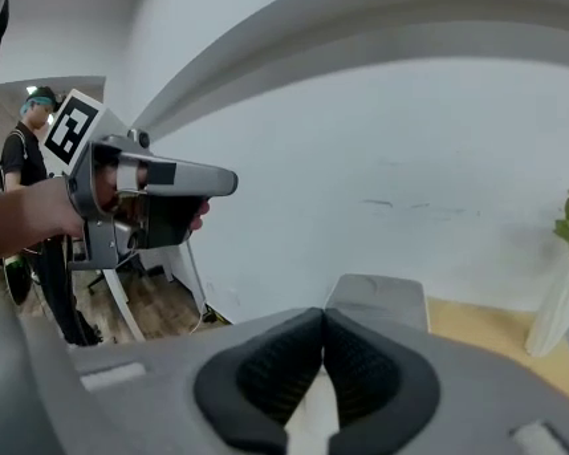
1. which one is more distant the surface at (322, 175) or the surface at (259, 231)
That would be the surface at (259, 231).
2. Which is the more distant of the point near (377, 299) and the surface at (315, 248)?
The surface at (315, 248) lies farther out.
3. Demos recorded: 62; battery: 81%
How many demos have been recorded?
62 demos have been recorded.
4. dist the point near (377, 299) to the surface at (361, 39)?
Estimated: 25.4 inches.
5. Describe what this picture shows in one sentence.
A wide-angle view past black gripper fingers shows a hand holding a grey gripper device with a black-and-white square marker, in front of a white wall, with a person standing in the background on the left.
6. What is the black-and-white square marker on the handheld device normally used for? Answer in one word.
Tracking
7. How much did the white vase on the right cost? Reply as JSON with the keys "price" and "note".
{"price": null, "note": "The price can't be told from the photo."}
